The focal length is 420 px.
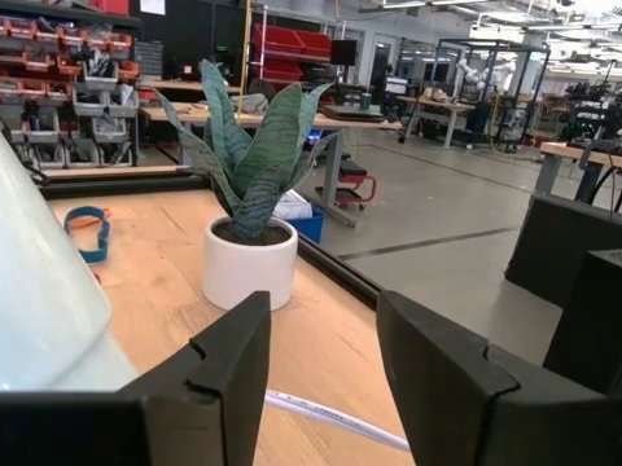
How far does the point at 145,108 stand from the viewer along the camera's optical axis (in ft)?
7.436

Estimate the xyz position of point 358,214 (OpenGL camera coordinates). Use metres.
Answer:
(0.387, 0.156, -3.521)

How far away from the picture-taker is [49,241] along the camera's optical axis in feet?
0.510

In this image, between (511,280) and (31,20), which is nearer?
(31,20)

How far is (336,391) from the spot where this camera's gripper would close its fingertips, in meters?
0.242

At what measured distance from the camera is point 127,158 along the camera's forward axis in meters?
2.251

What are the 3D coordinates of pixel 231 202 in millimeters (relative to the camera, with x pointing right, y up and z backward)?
(-78, 29, -400)

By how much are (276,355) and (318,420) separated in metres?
0.075

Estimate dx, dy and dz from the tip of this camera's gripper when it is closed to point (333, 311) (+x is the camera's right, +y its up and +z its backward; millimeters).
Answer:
(20, -63, -329)

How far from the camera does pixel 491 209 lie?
4150 millimetres

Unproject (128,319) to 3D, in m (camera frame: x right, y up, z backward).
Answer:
(-0.169, -0.080, -0.376)

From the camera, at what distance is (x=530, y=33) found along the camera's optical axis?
5380mm

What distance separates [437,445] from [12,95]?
2.277 meters

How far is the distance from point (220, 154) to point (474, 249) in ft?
9.889

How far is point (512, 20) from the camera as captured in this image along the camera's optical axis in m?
5.361

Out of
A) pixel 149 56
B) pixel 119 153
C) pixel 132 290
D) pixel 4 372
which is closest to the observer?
pixel 4 372

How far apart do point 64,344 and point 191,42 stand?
15.803 feet

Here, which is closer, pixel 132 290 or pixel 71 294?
pixel 71 294

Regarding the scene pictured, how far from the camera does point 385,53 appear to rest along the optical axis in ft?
17.951

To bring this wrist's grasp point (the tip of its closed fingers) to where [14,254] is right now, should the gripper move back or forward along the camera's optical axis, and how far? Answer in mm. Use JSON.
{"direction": "forward", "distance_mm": 30}

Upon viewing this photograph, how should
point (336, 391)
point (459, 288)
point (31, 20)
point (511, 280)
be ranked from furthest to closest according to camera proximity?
point (511, 280), point (459, 288), point (31, 20), point (336, 391)

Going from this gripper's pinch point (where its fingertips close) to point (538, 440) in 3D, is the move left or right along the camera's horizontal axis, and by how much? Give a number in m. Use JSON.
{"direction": "right", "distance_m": 0.024}

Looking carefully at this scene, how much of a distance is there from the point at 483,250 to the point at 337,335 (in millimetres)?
2982

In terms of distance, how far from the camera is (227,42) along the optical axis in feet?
14.849

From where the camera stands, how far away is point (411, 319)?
88mm

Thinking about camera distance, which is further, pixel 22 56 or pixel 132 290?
pixel 22 56

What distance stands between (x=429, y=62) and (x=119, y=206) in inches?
223.88
